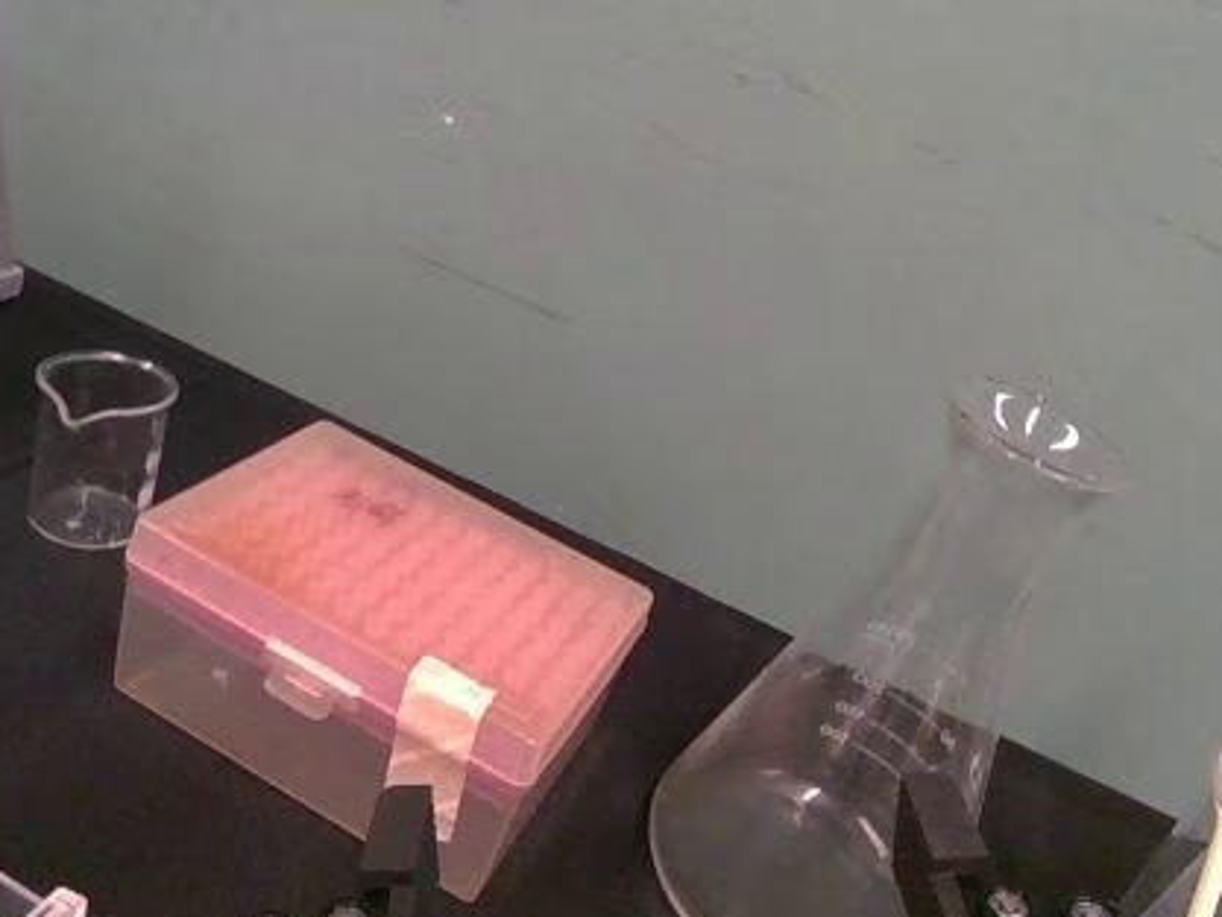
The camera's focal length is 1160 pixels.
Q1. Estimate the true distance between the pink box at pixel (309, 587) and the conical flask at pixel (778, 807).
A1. approx. 13.0 centimeters

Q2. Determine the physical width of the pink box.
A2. approx. 11.8 centimeters

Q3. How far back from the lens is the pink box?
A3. approx. 28.6 centimeters

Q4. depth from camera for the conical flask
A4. approx. 29.0 centimeters

